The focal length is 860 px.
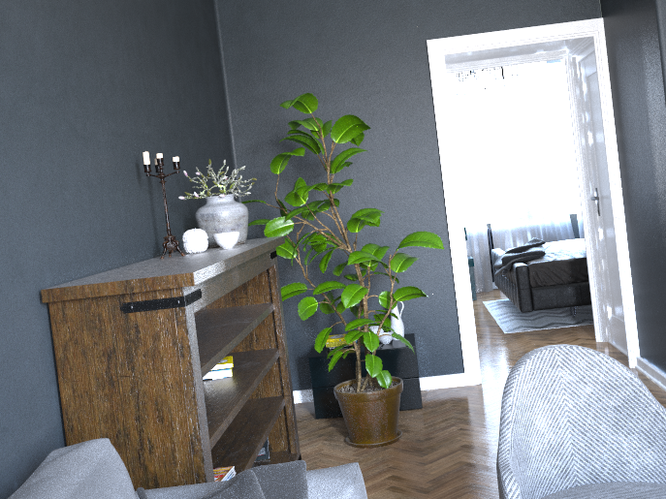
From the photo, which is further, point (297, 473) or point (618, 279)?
point (618, 279)

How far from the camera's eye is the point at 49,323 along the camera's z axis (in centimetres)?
261

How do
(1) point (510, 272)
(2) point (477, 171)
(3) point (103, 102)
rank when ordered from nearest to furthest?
1. (3) point (103, 102)
2. (1) point (510, 272)
3. (2) point (477, 171)

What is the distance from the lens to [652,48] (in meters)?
4.49

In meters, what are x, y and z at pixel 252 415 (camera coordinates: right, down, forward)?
(-0.37, 0.77, 4.05)

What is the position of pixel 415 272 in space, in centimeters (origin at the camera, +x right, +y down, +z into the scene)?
(54, 15, 567)

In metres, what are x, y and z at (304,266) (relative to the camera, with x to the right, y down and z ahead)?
(-0.19, 0.11, 5.73)

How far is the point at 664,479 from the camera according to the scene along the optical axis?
2488mm

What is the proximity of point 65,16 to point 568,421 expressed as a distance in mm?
2141

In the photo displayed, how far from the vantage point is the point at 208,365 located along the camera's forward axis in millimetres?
2866

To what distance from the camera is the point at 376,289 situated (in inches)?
225

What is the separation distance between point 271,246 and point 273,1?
233cm

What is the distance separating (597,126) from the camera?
6.06m

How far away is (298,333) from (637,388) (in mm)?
3448

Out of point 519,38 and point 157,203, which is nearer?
point 157,203

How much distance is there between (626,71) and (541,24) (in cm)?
73

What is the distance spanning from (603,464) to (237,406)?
4.41ft

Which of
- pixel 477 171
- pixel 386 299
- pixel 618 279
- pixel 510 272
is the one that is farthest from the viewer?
pixel 477 171

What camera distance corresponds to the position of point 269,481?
7.14ft

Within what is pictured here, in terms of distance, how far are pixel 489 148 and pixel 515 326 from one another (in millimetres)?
3063

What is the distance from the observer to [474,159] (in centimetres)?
1005

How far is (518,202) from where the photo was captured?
10.0m

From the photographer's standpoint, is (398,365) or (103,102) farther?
(398,365)
